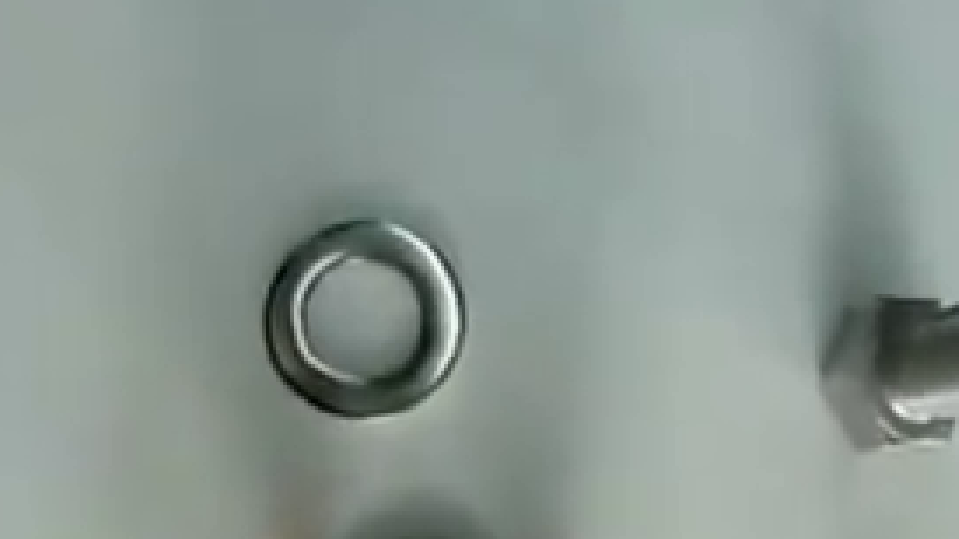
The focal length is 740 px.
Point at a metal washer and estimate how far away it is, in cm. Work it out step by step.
Pixel: (386, 246)
Edges: (267, 318), (463, 318)
Size in the image = 463 − 267 = 196 px
Actual size ≈ 3.5 cm
Depth = focal length × actual size / size in the image = 740 × 3.5 / 196 = 13.2 cm
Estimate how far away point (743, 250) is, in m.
0.134
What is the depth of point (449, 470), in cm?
12.7
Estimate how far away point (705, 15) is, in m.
0.144
